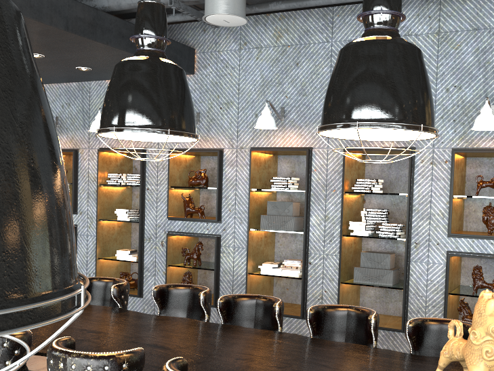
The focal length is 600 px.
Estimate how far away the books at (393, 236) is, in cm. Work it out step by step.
Endpoints: (378, 236), (405, 235)
True span ≈ 27.4 cm
Span in the image = √((405 - 378)² + (236 - 235)²) = 27 px
Depth = focal length × true span / span in the image = 600 × 27.4 / 27 = 608.9 cm
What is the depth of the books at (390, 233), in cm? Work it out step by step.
Endpoints: (375, 233), (404, 231)
True span ≈ 29.3 cm
Span in the image = √((404 - 375)² + (233 - 231)²) = 29 px
Depth = focal length × true span / span in the image = 600 × 29.3 / 29 = 606.2 cm
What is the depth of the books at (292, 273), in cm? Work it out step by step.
Endpoints: (280, 272), (301, 274)
True span ≈ 23.0 cm
Span in the image = √((301 - 280)² + (274 - 272)²) = 21 px
Depth = focal length × true span / span in the image = 600 × 23.0 / 21 = 657.1 cm
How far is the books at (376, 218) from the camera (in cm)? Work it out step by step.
Endpoints: (361, 218), (387, 218)
True span ≈ 26.8 cm
Span in the image = 387 - 361 = 26 px
Depth = focal length × true span / span in the image = 600 × 26.8 / 26 = 618.5 cm
